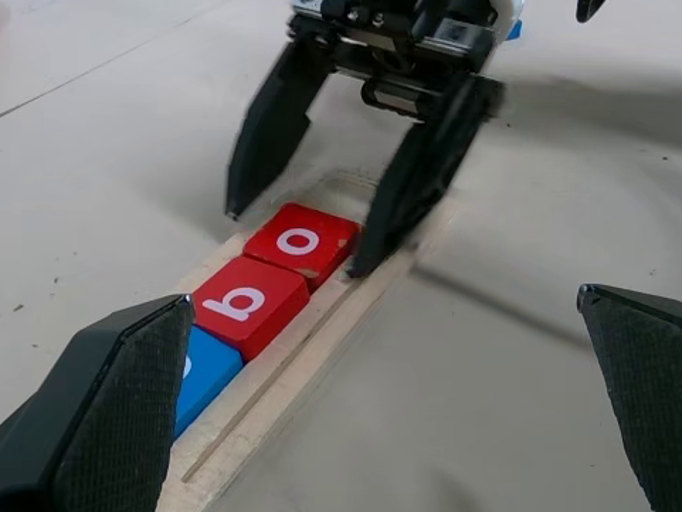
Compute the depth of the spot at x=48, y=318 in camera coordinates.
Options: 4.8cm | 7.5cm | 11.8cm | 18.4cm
18.4cm
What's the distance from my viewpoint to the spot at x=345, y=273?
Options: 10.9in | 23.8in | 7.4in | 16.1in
7.4in
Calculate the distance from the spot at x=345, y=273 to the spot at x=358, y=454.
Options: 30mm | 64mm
64mm
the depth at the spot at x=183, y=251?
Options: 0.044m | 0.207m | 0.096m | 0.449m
0.207m
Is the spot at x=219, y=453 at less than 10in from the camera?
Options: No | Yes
Yes
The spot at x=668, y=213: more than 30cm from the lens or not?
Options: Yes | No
No
